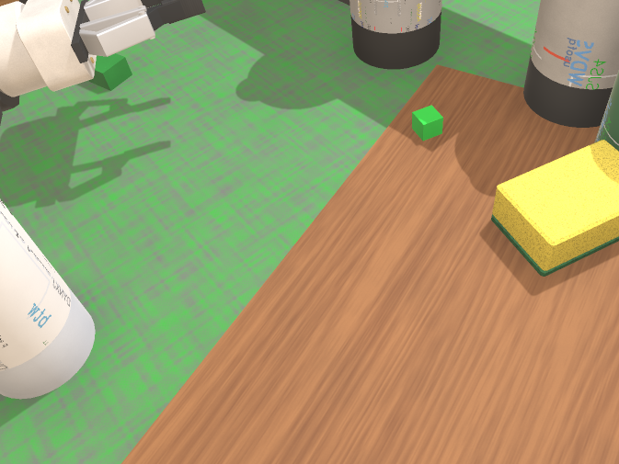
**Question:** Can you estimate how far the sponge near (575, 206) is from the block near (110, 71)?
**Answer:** 45.2cm

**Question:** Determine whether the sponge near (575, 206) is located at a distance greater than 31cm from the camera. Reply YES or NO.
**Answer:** YES

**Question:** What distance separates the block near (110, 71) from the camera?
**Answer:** 59.6cm

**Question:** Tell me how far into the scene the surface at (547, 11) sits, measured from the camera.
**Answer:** 44.5cm

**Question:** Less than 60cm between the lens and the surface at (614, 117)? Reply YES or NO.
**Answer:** YES

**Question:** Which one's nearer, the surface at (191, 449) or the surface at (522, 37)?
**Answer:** the surface at (191, 449)

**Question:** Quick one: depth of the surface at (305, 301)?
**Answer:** 41.6cm

